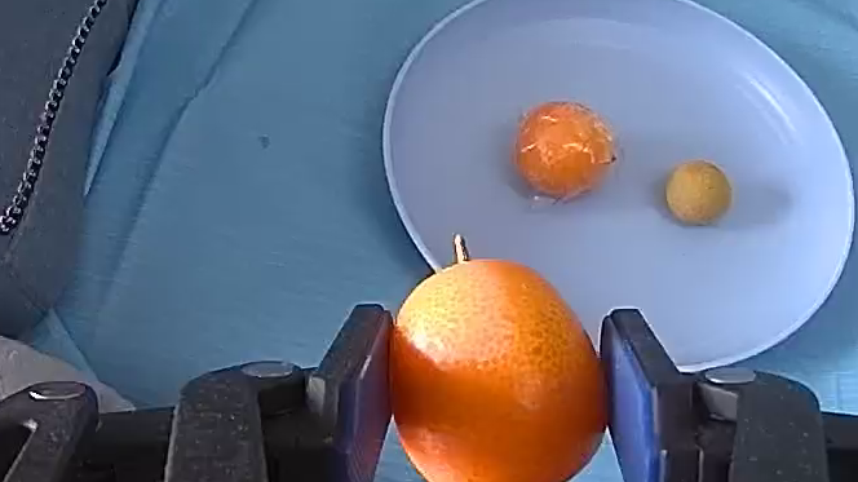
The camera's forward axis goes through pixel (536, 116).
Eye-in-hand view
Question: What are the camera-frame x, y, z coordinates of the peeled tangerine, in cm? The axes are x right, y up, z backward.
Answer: (2.4, -2.0, -37.4)

